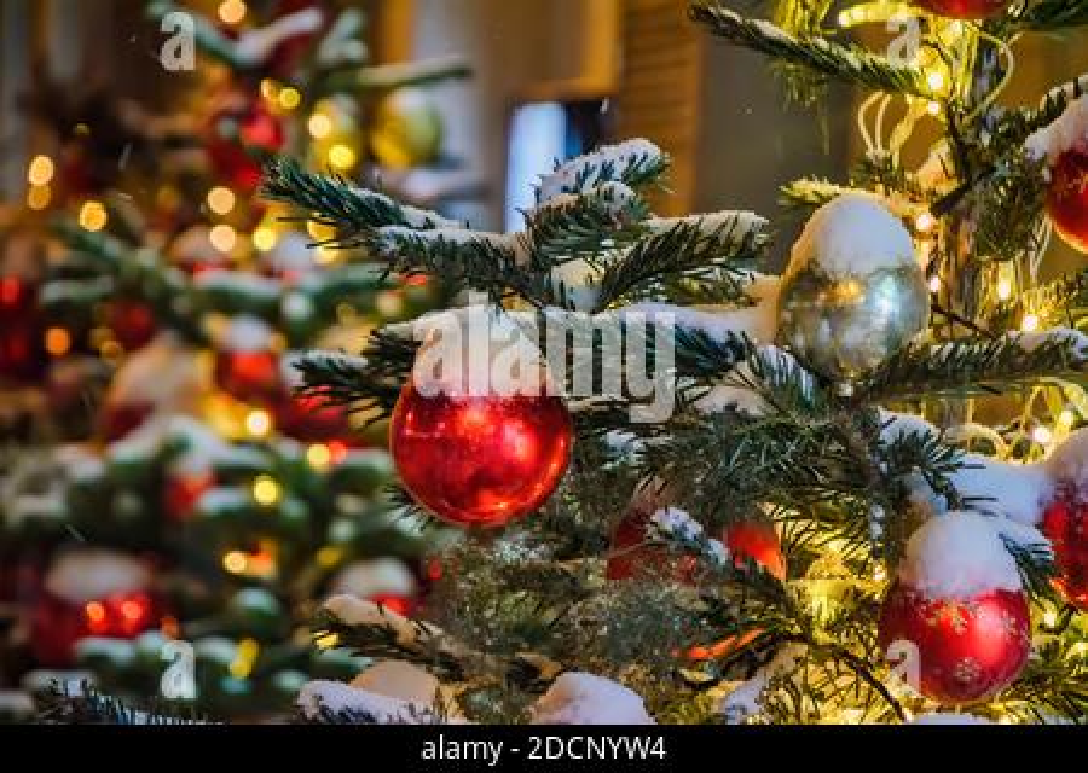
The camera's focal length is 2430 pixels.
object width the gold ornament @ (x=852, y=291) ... 6.5 cm
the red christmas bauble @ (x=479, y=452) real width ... 8.2 cm
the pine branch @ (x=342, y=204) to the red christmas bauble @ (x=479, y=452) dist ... 13.3 cm
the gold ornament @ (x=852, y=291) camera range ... 108.3 cm
